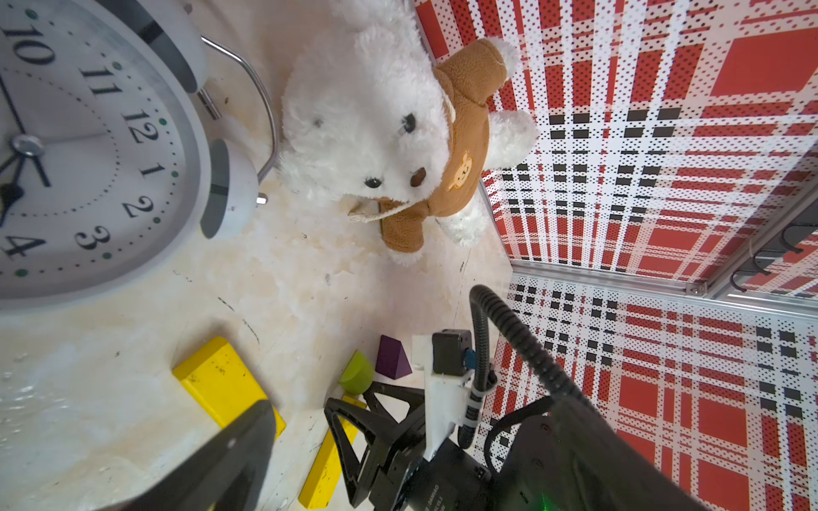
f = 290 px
[request] Does the plush bear lie left or right of the jaws?
[reply] Left.
[request] How far does the purple triangle block sit to either side of the jaws, in cm? Don't use digits.
[reply] Left: two centimetres.
[request] by how far is the white alarm clock above or below the gripper axis in the wrist cam image
[cm] Don't use digits.
[reply] Up: seven centimetres.
[request] Would the white alarm clock remain out ahead of the end effector after it moves 3.7 centimetres forward? Return a boolean.
[reply] True
[request] Where along the depth axis is the plush bear, counting from the camera, in cm? Don't use digits.
[reply] Nineteen centimetres.
[request] Left or right: which way must the jaws travel to line up with the white alarm clock?
[reply] Left.
[request] Would the hand remain short of the purple triangle block following a 10 centimetres forward move along its axis? Return a boolean.
[reply] True
